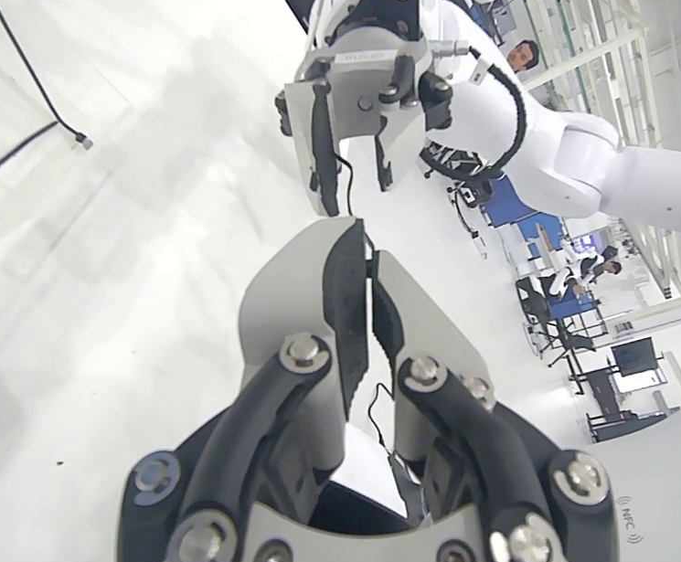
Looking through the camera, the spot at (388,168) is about 8.9in away.
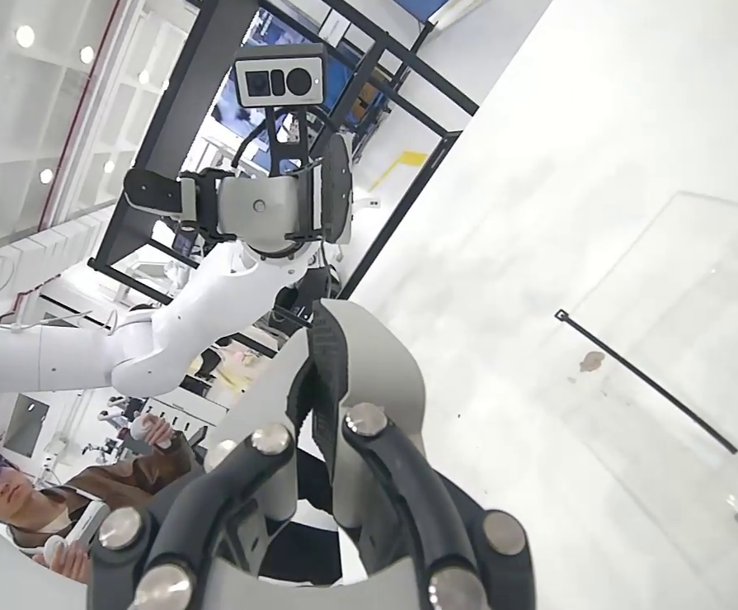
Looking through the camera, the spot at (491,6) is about 71.6in away.
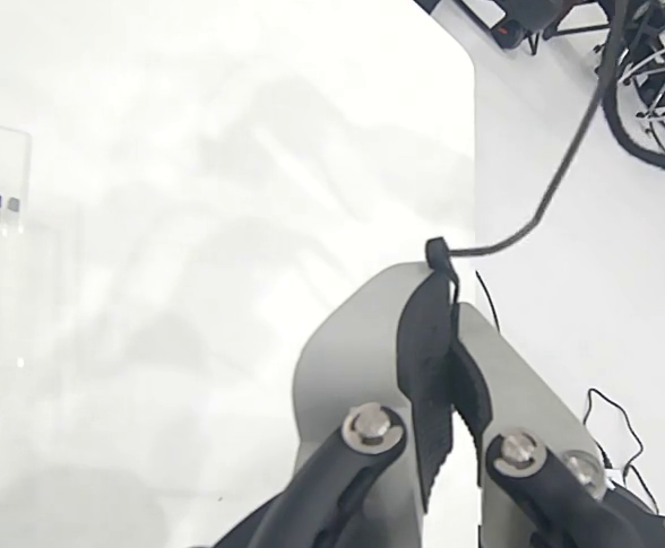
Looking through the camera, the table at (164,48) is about 13.6in away.
